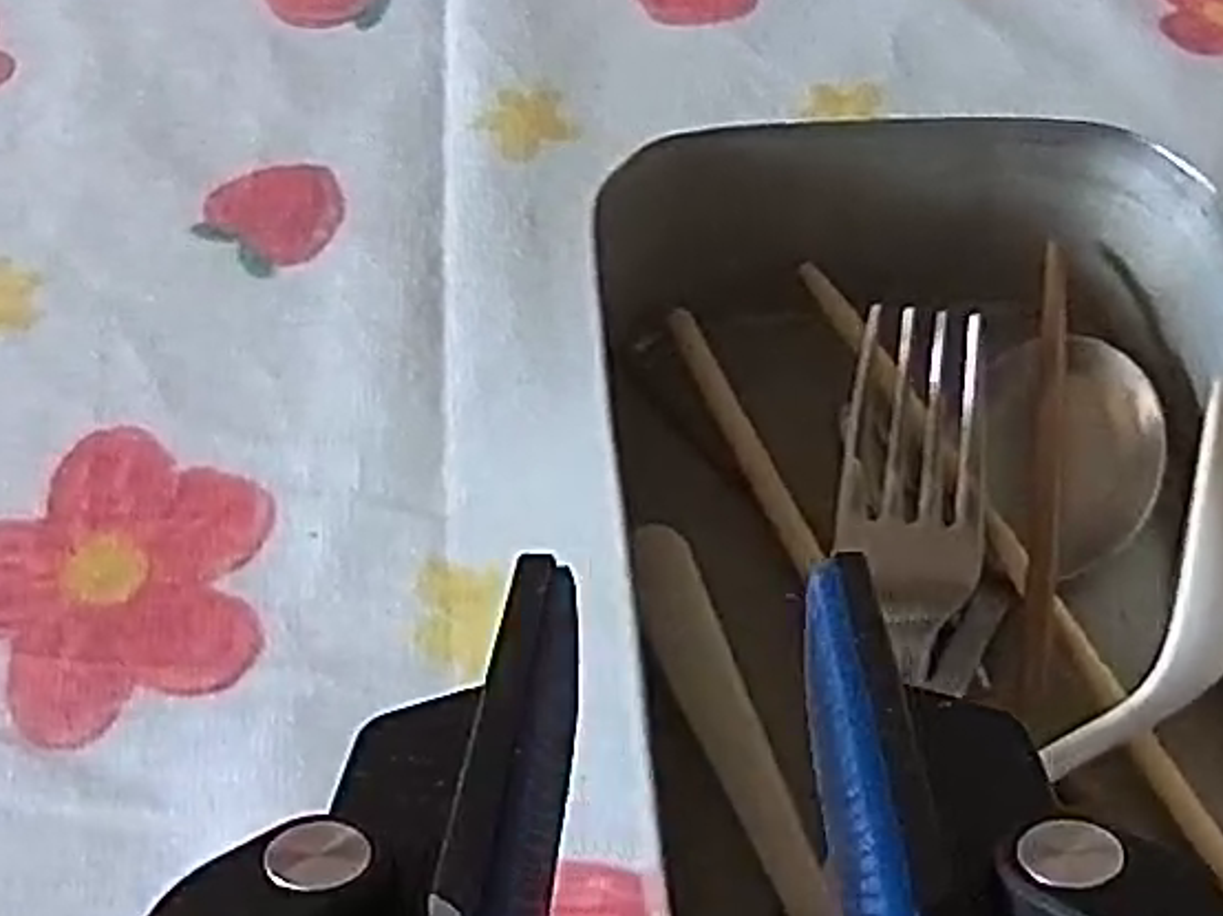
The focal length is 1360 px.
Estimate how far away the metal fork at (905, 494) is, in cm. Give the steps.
Actual size ≈ 2.7 cm
Opposite edges: (837, 494), (983, 494)
Apparent size = 983 - 837 = 146 px
Depth = focal length * actual size / apparent size = 1360 * 2.7 / 146 = 25.2 cm
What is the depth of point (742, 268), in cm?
27.7
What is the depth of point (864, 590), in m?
0.12
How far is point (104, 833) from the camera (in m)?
0.20
